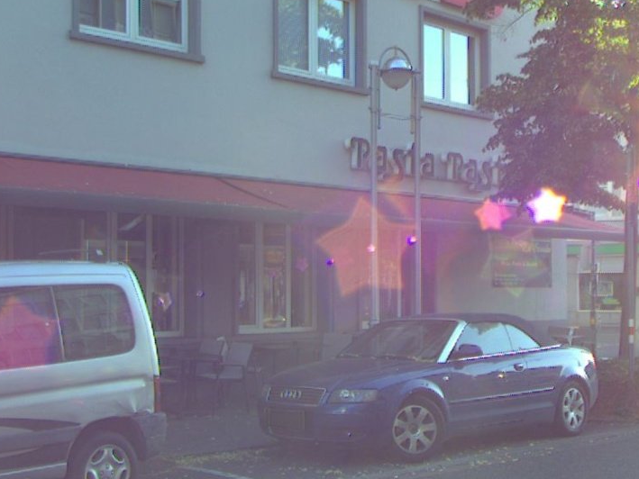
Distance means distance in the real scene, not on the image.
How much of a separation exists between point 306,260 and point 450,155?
3736 millimetres

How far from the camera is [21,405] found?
18.9 ft

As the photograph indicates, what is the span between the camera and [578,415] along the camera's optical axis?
411 inches

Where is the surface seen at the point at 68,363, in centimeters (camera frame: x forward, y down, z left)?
(602, 83, 176)

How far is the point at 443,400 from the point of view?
8.71 meters

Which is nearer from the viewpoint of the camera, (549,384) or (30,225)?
(549,384)

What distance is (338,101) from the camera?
14.5 meters

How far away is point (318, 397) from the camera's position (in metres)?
8.20

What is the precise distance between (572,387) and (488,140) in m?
5.46

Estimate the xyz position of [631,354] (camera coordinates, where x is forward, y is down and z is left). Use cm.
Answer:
(1259, 153, -425)

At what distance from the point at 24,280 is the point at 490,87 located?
9.77 meters

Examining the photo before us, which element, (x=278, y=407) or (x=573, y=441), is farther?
(x=573, y=441)

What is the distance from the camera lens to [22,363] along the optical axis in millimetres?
5922

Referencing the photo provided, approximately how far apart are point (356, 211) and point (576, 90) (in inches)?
147

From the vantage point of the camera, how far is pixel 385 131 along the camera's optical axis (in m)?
15.2

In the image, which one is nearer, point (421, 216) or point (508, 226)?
point (421, 216)

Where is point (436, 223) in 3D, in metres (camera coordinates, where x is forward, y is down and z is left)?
(13.02, -0.21, -1.66)

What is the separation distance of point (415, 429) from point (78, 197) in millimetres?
4045

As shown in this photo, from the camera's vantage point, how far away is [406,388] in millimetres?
8414

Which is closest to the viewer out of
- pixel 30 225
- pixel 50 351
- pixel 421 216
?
pixel 50 351

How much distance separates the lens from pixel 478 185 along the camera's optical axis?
1699cm

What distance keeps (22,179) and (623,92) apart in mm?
9157

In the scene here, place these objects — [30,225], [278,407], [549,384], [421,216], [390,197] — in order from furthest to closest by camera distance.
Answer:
[390,197]
[421,216]
[30,225]
[549,384]
[278,407]
